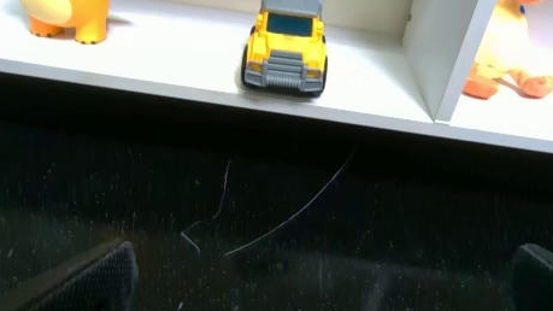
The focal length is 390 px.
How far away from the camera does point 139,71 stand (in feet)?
1.00

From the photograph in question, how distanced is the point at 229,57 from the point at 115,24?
124 mm

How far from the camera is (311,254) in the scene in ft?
0.97

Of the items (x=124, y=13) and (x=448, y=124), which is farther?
(x=124, y=13)

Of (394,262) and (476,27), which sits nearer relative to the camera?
(476,27)

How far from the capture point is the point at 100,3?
32.5cm

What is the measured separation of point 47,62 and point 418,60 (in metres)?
0.31

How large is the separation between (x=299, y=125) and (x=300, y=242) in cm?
17.4

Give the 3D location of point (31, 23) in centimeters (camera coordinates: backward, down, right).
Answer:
(-33.8, -11.2, -20.6)

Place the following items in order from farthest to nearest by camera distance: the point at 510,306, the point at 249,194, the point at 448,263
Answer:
the point at 249,194 > the point at 448,263 > the point at 510,306

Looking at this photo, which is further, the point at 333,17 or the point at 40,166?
the point at 333,17

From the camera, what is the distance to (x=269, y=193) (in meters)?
0.35

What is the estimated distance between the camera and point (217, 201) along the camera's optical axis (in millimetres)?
332

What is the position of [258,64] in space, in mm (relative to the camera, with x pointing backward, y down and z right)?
(-268, -62, -12)

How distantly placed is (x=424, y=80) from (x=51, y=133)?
0.35 m

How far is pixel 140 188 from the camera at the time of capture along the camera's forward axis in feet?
1.11

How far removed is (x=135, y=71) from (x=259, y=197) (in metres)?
0.14

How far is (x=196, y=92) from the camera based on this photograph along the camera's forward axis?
29.8 centimetres

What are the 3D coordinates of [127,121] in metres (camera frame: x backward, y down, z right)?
(-0.415, -0.036, -0.155)

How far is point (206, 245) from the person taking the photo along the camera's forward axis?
294mm

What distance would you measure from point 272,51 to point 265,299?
0.17 metres

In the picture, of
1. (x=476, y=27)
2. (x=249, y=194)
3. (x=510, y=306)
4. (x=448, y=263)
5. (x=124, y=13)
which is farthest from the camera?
(x=124, y=13)

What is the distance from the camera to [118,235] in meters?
0.29
